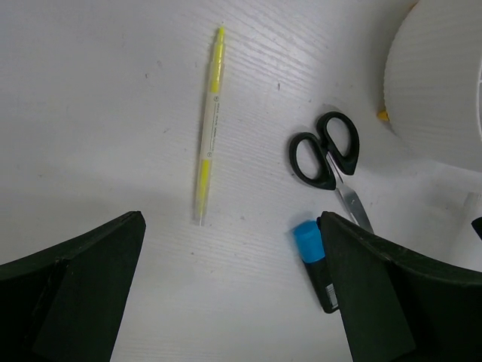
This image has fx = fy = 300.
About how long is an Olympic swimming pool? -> An Olympic swimming pool is about 50 metres long.
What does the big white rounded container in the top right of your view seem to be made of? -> Smooth white plastic
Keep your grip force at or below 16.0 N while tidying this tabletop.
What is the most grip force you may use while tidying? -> You may use a grip force of up to 16.0 N.
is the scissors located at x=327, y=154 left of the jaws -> no
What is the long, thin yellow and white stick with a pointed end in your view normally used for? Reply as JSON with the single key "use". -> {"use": "writing or drawing"}
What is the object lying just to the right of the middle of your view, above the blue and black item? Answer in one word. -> Scissors
